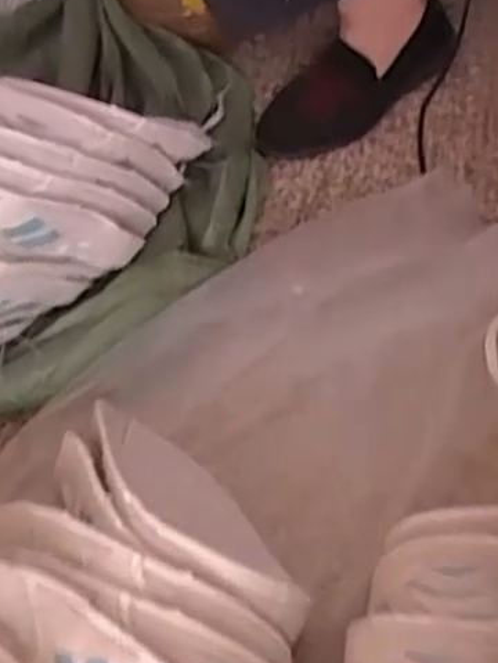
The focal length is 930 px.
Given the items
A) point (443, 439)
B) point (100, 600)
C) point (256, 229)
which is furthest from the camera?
point (256, 229)

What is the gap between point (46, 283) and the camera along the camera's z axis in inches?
29.09

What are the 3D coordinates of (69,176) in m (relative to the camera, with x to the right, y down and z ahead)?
(-0.140, -0.121, 0.721)

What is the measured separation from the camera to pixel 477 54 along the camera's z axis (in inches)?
37.50

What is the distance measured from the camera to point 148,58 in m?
0.926

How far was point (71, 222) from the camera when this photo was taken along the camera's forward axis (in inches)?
28.48

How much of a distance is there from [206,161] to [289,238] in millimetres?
161

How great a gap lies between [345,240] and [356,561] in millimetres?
259

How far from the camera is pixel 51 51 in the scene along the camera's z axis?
36.99 inches

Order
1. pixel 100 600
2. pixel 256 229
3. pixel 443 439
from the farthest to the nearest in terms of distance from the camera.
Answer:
pixel 256 229 → pixel 443 439 → pixel 100 600

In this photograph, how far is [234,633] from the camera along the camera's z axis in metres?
0.535

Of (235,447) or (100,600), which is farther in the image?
(235,447)

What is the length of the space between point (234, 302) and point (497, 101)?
0.377 m

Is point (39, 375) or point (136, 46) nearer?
point (39, 375)

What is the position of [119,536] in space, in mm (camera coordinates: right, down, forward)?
(-74, 116, 554)

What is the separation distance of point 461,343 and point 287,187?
239 mm

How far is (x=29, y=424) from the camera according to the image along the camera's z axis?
72.9cm

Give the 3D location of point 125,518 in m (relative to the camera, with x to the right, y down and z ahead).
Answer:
(-0.072, 0.107, 0.560)

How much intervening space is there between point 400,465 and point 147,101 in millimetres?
466

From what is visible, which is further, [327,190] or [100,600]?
[327,190]

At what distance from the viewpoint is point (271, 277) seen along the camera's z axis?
0.767 meters

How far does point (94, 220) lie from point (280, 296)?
162mm

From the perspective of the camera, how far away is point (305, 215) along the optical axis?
2.830 feet
